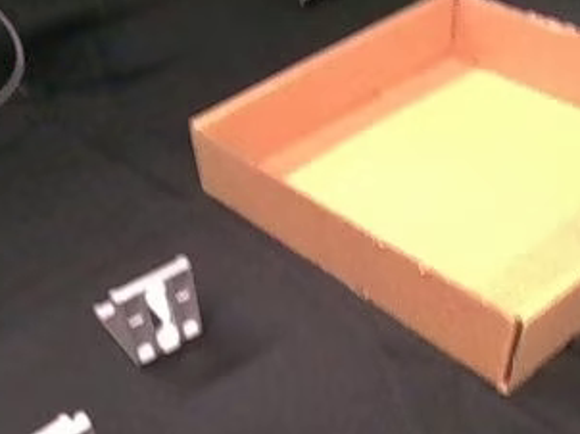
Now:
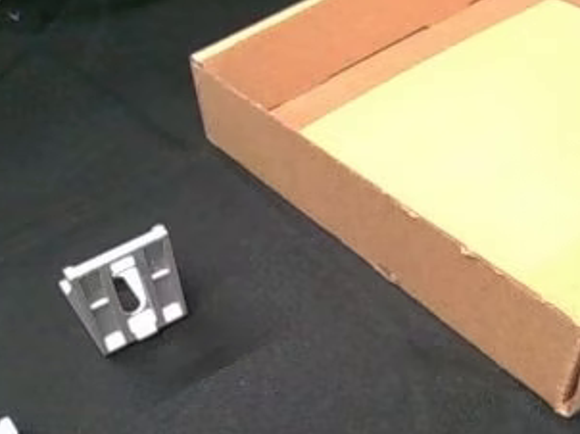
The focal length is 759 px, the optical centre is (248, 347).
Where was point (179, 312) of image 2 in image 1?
[196, 329]
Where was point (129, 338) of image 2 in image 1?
[158, 352]
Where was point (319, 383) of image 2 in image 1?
[314, 378]
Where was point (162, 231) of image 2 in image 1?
[184, 261]
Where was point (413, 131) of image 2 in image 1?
[373, 179]
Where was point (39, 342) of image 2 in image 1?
[80, 358]
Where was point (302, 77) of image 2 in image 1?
[279, 138]
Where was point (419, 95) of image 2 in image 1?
[376, 150]
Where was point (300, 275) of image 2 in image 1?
[291, 296]
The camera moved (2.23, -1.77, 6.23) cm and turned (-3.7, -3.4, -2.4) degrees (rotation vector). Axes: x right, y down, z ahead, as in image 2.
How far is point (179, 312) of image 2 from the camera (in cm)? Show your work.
Match in image 1: (196, 329)
Lens distortion: small
Corrected for the turn = (196, 329) rotated by (3.7, 3.4, 2.4) degrees = (243, 279)
Parallax in x = 243 − 179 = 64 px
Pixels from centre = 243 − 248 = -5 px
Depth = (focal length × move right − pixels from centre × move ahead) / parallax = (759 × 2.23 − (-5) × 6.23) / 64 = (1692.57 − (-31.15)) / 64 = 1723.72 / 64 = 26.9 cm
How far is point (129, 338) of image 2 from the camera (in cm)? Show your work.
Match in image 1: (158, 352)
Lens distortion: small
Corrected for the turn = (158, 352) rotated by (3.7, 3.4, 2.4) degrees = (204, 300)
Parallax in x = 204 − 129 = 75 px
Pixels from centre = 204 − 248 = -44 px
Depth = (focal length × move right − pixels from centre × move ahead) / parallax = (759 × 2.23 − (-44) × 6.23) / 75 = (1692.57 − (-274.12)) / 75 = 1966.69 / 75 = 26.2 cm
